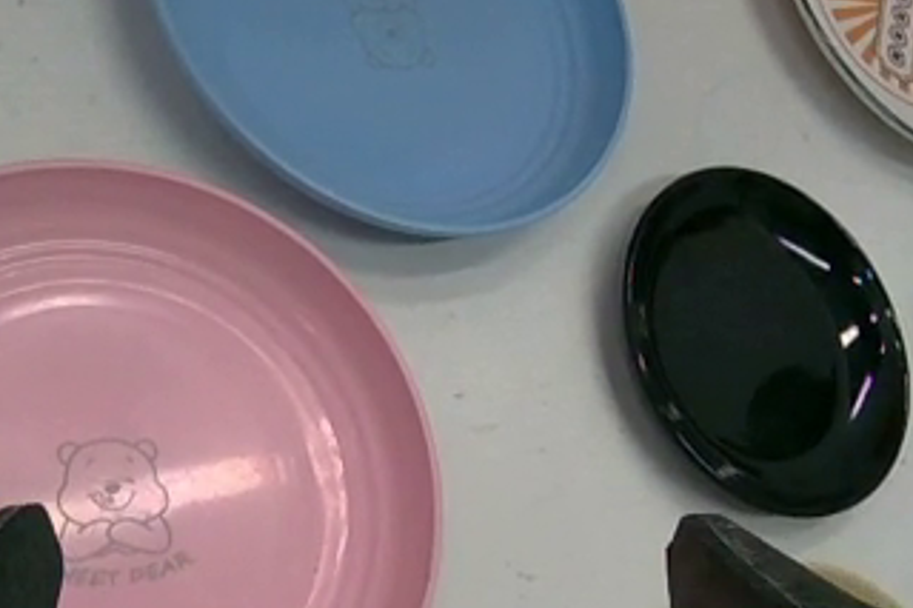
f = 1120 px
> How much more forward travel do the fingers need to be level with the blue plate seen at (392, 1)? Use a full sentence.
The approach-axis offset between the TCP and the blue plate seen at (392, 1) is 31.5cm.
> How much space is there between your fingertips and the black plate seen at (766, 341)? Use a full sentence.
The straight-line distance between the gripper tips and the black plate seen at (766, 341) is 35.6cm.
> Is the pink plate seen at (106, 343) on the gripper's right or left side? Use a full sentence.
From the hand's current position, the pink plate seen at (106, 343) is to the left.
